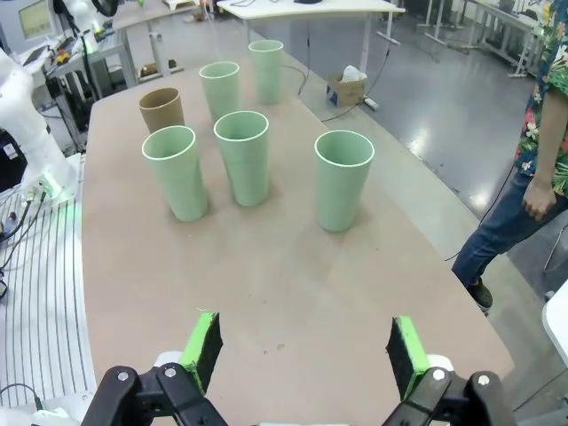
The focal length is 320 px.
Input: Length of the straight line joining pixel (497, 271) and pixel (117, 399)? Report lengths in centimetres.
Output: Around 192.1cm, point to point.
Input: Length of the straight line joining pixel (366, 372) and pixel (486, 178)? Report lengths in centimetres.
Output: Around 218.1cm, point to point.
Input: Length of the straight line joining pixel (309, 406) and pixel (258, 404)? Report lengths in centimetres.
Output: Around 6.7cm, point to point.
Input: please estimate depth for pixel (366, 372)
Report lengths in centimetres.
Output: Close to 39.7cm.
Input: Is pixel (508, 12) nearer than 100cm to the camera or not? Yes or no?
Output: No
